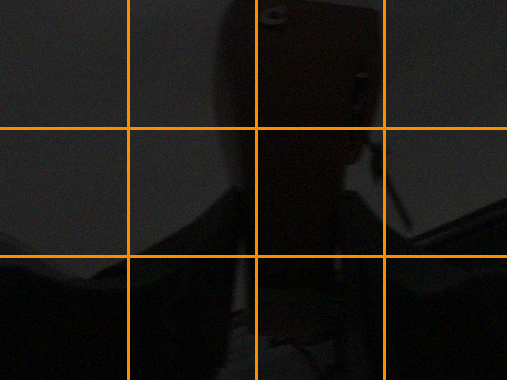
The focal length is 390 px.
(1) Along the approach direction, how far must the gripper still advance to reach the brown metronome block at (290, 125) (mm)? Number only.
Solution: 24
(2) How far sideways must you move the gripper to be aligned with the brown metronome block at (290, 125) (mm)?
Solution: left 2
